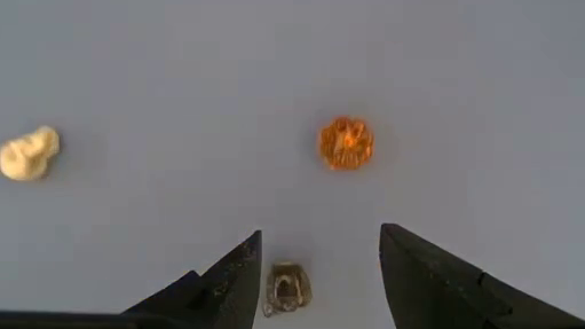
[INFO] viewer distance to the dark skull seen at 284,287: 14.9 cm
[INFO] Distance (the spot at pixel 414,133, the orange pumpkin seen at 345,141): 3.4 cm
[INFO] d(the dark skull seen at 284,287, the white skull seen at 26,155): 11.5 cm
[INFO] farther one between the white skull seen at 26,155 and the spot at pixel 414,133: The spot at pixel 414,133
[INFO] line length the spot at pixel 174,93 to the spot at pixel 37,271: 9.6 cm
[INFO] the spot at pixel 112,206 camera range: 15.5 cm
